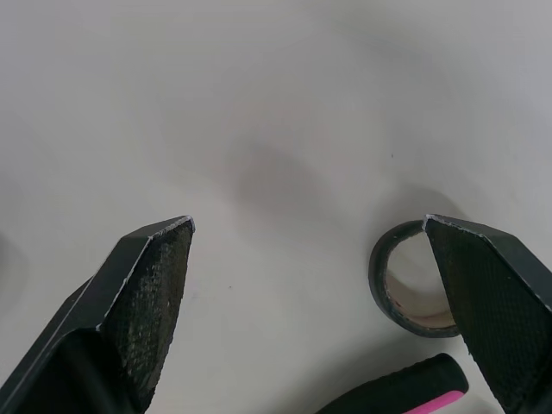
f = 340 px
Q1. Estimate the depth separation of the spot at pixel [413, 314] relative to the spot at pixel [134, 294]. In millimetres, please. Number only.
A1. 70

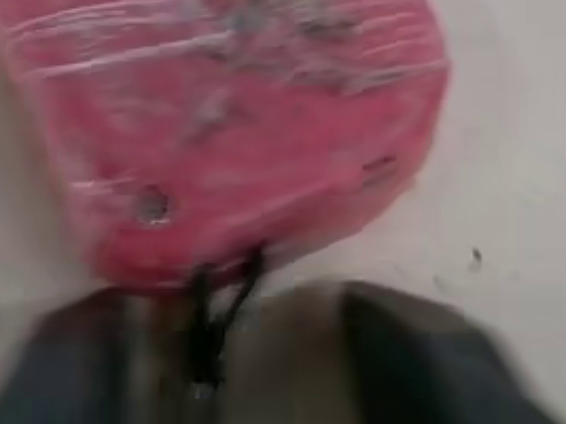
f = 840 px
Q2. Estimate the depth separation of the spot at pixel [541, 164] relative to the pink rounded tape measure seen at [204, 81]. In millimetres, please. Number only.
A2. 28

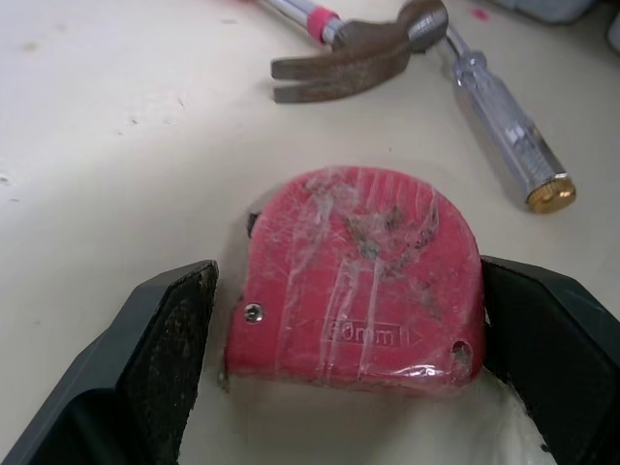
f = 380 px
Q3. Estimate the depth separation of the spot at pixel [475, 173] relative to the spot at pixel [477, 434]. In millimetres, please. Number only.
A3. 38

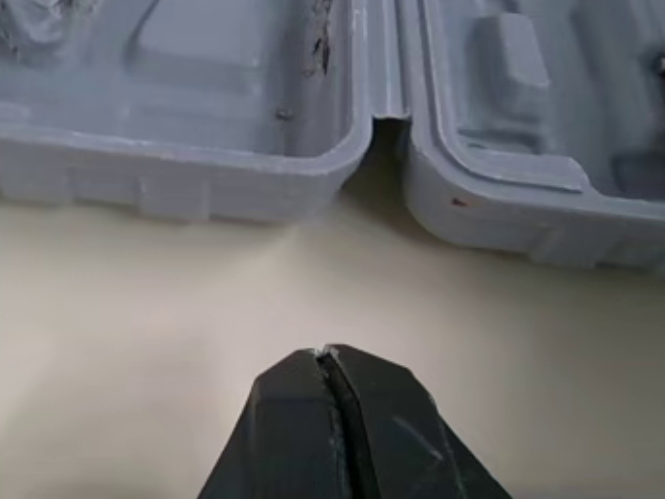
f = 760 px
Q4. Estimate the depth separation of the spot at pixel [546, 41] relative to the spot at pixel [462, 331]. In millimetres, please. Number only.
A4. 44

